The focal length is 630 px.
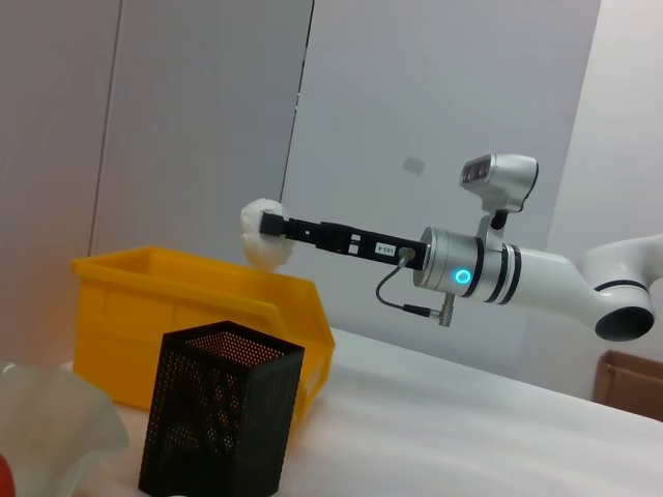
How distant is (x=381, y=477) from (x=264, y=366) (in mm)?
180

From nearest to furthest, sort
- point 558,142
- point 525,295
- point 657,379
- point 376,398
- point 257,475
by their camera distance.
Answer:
point 257,475 < point 525,295 < point 376,398 < point 558,142 < point 657,379

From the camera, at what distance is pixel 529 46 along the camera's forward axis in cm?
87.2

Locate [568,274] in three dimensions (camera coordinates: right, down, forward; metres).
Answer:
(0.243, 0.024, 0.634)

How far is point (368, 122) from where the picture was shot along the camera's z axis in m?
0.951

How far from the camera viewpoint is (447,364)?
0.881 metres

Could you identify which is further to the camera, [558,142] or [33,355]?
[558,142]

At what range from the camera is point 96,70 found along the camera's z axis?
59.1 centimetres

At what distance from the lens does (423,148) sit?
92.7 cm

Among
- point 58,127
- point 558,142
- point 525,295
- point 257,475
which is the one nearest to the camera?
point 257,475

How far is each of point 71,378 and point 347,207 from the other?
1.902 ft

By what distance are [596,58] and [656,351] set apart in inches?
48.15

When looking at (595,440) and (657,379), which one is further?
(657,379)

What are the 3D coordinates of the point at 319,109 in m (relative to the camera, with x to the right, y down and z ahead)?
(-0.008, -0.219, 0.973)

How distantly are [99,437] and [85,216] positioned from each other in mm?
277

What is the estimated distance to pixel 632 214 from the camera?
2.313 m

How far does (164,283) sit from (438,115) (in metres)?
0.540

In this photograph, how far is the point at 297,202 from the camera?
0.996 meters

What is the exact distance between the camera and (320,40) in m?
0.965

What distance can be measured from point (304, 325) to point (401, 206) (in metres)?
0.360

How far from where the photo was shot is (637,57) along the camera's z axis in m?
2.242

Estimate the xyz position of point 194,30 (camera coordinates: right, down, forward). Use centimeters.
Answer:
(-14.7, -24.8, 71.4)

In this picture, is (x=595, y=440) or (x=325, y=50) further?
(x=325, y=50)
